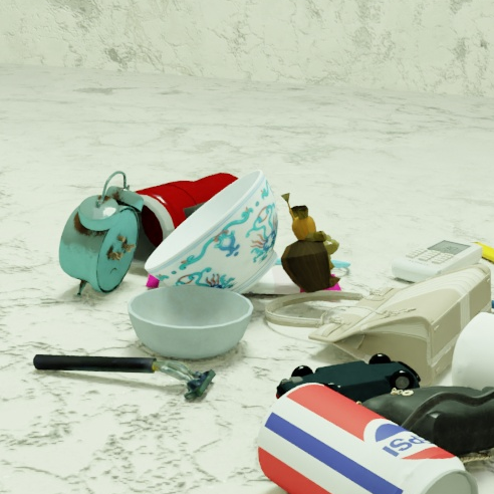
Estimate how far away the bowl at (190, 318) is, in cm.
79.6
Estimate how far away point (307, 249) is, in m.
0.860
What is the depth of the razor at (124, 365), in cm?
72.7
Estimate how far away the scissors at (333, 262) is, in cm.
99.8
